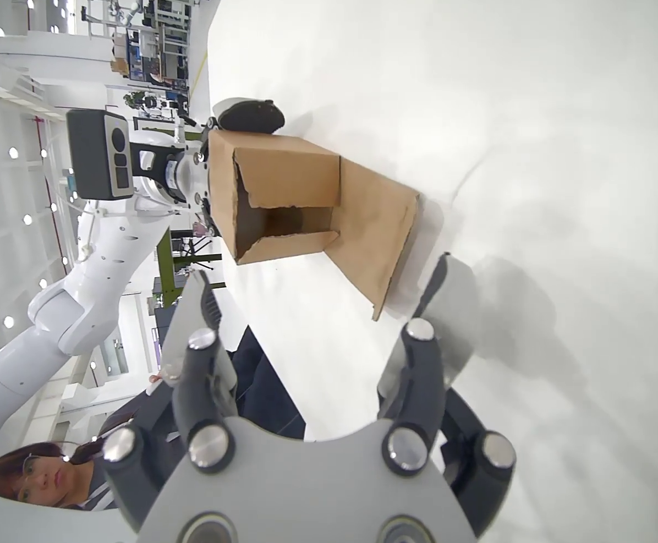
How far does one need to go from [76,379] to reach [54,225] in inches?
127.55

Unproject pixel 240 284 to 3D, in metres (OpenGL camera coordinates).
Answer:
(-0.200, -0.028, -0.565)

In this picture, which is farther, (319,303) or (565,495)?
(319,303)

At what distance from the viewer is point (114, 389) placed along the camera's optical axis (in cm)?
455.2

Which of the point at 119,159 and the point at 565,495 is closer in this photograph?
the point at 565,495

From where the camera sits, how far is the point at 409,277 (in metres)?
0.15

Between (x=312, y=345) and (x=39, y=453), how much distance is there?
0.84 metres

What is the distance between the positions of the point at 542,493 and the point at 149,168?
381mm

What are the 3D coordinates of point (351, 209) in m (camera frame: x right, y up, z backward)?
(0.013, 0.044, -0.183)

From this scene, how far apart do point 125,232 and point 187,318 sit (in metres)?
0.33

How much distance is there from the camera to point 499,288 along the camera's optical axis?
0.362ft

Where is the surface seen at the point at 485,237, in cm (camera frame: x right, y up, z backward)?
(6.6, 1.4, -11.2)

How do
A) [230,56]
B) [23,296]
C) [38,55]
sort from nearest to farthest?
[230,56] → [38,55] → [23,296]

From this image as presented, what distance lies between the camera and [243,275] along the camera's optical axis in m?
0.52

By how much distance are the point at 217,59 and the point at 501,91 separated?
23.27 inches

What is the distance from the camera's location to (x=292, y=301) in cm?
31.9

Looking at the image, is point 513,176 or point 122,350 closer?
point 513,176

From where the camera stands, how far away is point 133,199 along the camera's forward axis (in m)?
0.31

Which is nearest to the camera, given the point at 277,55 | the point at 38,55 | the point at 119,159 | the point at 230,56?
the point at 119,159

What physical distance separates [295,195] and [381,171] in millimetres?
60

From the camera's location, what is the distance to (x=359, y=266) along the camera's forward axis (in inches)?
7.12

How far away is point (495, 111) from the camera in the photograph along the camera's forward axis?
0.10 metres

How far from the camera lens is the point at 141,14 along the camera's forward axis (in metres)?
3.45
